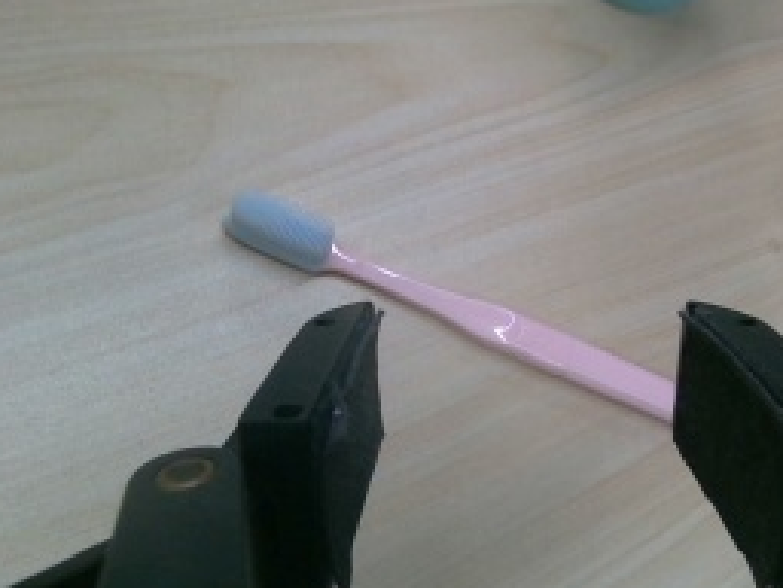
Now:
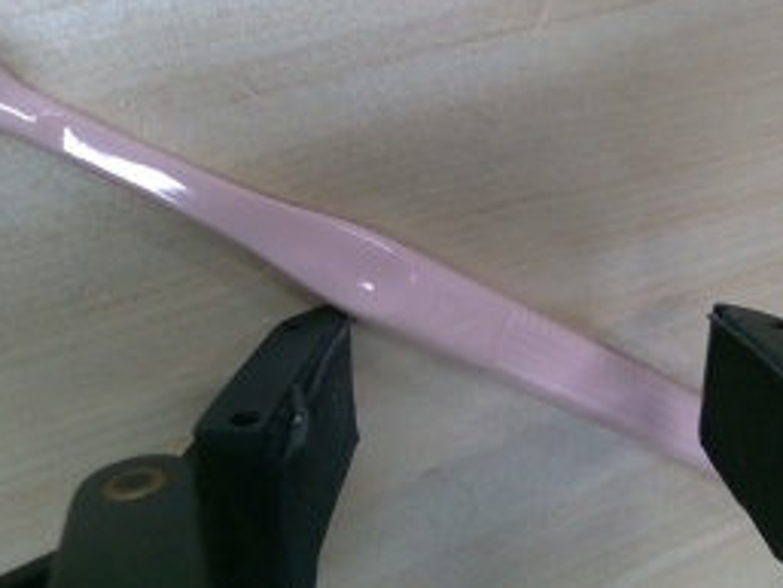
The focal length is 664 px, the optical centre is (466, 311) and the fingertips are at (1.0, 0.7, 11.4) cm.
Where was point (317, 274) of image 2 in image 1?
[473, 325]
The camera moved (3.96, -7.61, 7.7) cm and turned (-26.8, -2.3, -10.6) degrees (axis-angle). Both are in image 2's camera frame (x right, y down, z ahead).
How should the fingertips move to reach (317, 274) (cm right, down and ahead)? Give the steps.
Match in image 1: (473, 325)
Lens distortion: small
Corrected for the turn = (473, 325) rotated by (26.8, 2.3, 10.6) degrees = (531, -1)
Disparity in y = -1 − 274 = -275 px
Pixels from centre = -1 − 311 = -312 px
Depth = (focal length × move down − pixels from centre × move ahead) / disparity = (664 × (-7.61) − (-312) × 7.7) / (-275) = (-5053.04 − (-2402.4)) / (-275) = -2650.64 / (-275) = 9.6 cm
Right of the camera = (x − centre x) × depth / focal length = (317 − 466) × 9.6 / 664 = -2.2 cm
Down from the camera = (y − centre y) × depth / focal length = (274 − 311) × 9.6 / 664 = -0.5 cm
Offset = (right, down, depth) − fingertips = (-2.2, -0.5, 9.6) − (1.0, 0.7, 11.4) = (-3.2, -1.2, -1.8) cm
Is that point where the fingertips would close? maybe
